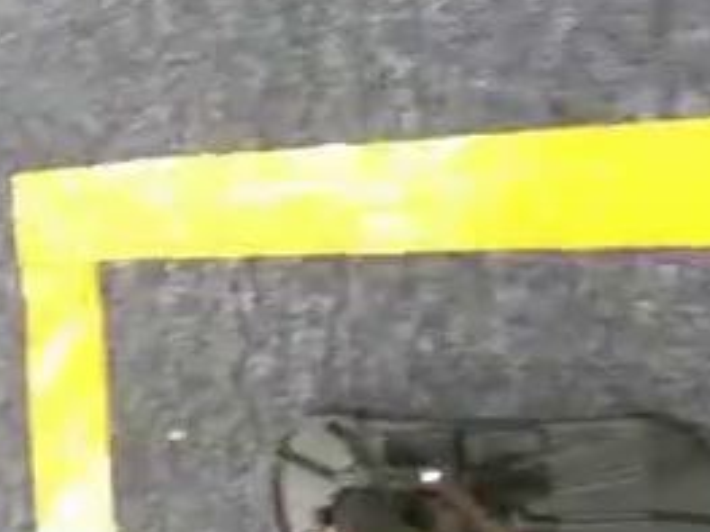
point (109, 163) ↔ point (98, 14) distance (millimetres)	85
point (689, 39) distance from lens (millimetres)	540
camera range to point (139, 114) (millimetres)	638
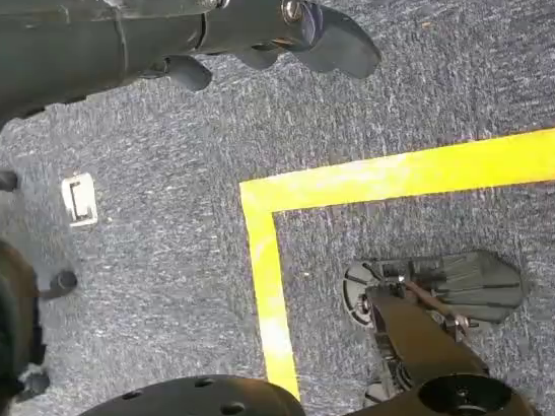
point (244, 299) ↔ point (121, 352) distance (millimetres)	370
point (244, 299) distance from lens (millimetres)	734
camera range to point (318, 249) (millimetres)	647
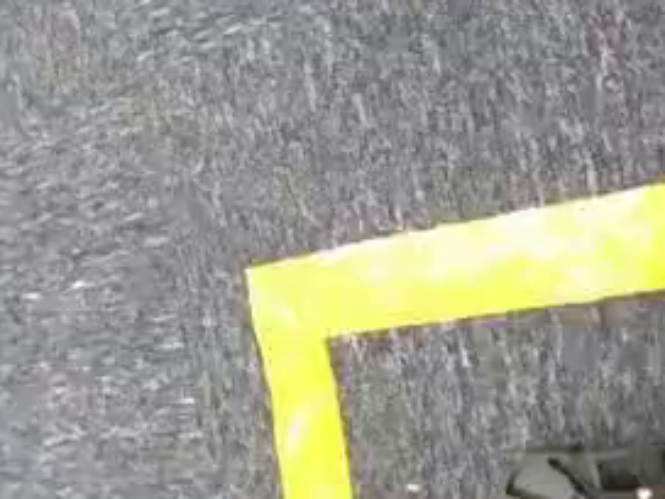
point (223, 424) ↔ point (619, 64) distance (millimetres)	359
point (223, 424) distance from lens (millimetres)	730
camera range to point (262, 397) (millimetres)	711
